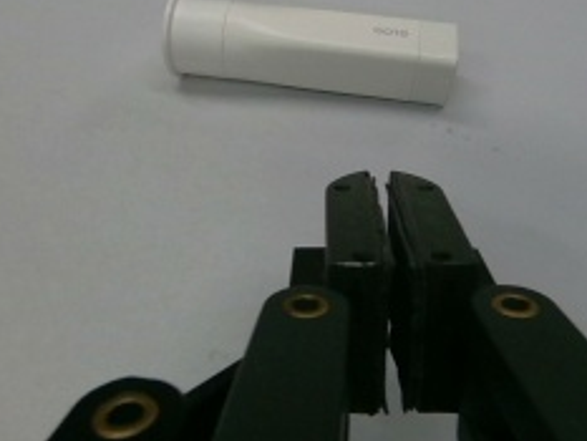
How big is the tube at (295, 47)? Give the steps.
Physical size: about 8.9 cm
Edges: (166, 32), (456, 66)
Size in pixels = sqrt((456 - 166)^2 + (66 - 32)^2) = 292 px
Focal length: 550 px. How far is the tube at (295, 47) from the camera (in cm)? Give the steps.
Depth = focal length * physical size / size in pixels = 550 * 8.9 / 292 = 16.8 cm
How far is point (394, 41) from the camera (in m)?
0.165
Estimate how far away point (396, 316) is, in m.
0.081
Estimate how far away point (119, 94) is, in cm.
17.9
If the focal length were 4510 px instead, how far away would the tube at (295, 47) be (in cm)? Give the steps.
Depth = focal length * physical size / size in pixels = 4510 * 8.9 / 292 = 137.5 cm
